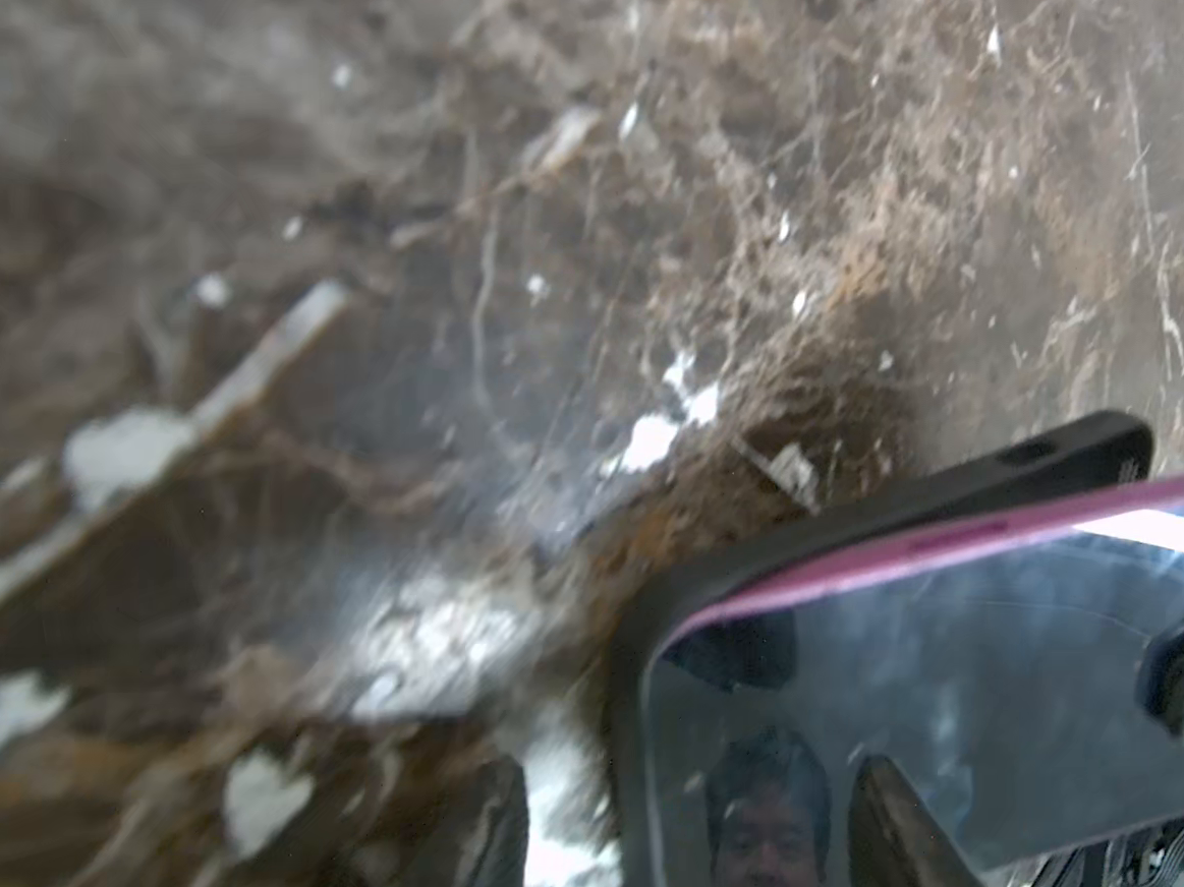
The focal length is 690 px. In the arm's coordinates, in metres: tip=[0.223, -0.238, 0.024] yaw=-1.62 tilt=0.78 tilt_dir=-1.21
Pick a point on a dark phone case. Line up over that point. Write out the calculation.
Dark phone case: at (1096, 452)
Spot straight below the gripper: (627, 763)
Error right in the image ≈ 0.105 m
Error up in the image ≈ 0.032 m
Image right, in the arm's axes = (cos(yaw), sin(yaw)) = (cos(-1.62), sin(-1.62)) = (-0.049, -0.999)
Image up, in the arm's axes = (-sin(yaw), cos(yaw)) = (0.999, -0.049)
Move = error right × image right + error up × image up = 0.105 × (-0.049, -0.999) + 0.032 × (0.999, -0.049) = (0.027, -0.106) m
New position = tip + move = (0.223, -0.238) + (0.027, -0.106) = (0.250, -0.344) m
Length of the move = √(0.027² + (-0.106)²) = 0.109 m
Lined up before the move (within 0.02 m)? 0.109 ≥ 0.02, so no
